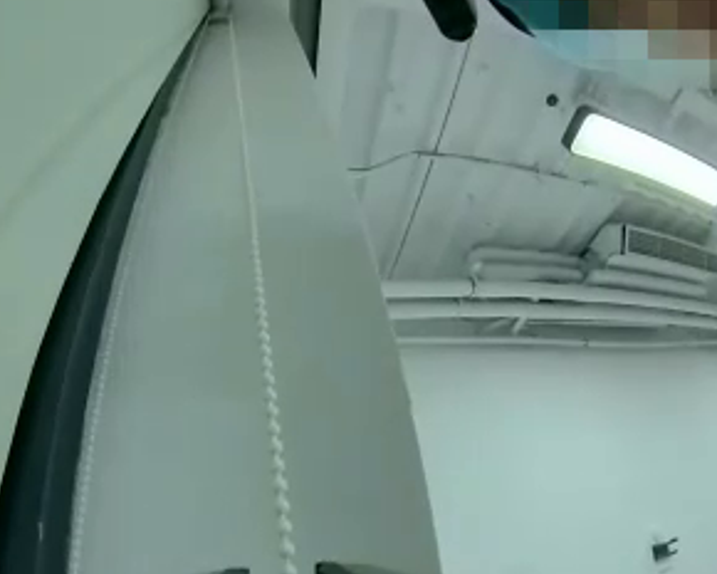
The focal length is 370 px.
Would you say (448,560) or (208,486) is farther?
(448,560)

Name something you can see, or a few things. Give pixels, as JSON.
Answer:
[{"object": "bead chain", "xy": [263, 332]}]

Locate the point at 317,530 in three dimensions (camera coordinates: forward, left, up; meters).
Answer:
(0.179, 0.018, -0.136)

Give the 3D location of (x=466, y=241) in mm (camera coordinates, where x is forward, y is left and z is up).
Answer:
(2120, -582, 256)

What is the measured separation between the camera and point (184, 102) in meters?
0.52

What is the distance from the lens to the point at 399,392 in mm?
252

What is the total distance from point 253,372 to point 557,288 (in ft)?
7.00

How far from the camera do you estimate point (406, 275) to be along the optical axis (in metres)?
2.24

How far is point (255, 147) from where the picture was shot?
440 millimetres

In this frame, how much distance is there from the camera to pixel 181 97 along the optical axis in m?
0.53

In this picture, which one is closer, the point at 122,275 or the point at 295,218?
the point at 122,275

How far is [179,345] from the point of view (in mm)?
244

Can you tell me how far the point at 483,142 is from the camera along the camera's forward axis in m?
1.71

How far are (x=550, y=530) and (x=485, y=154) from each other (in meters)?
1.82

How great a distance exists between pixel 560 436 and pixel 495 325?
73.5cm

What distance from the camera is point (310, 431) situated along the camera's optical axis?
8.65 inches

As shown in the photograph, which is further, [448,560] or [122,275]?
[448,560]

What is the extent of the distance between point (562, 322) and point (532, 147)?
43.80 inches
